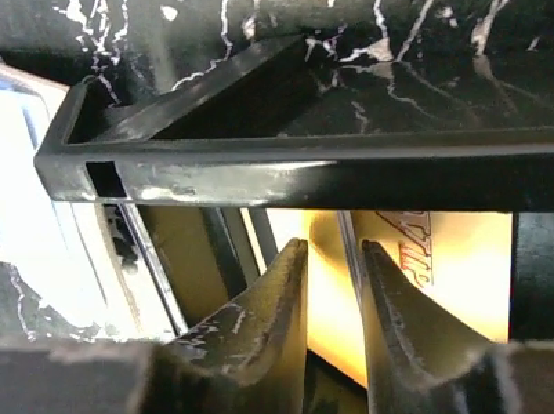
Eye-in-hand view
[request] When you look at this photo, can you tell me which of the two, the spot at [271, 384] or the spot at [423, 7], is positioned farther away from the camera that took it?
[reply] The spot at [423, 7] is further away.
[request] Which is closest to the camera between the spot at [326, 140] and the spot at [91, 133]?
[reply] Closer: the spot at [326, 140]
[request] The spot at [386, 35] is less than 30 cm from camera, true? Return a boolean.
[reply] True
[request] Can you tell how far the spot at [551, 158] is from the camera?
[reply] Somewhere near 6.9 cm.
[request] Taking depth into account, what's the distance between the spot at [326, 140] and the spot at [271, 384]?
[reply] About 3.8 cm, straight-line.
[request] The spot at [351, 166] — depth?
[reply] The camera is 8.3 cm from the spot at [351, 166].
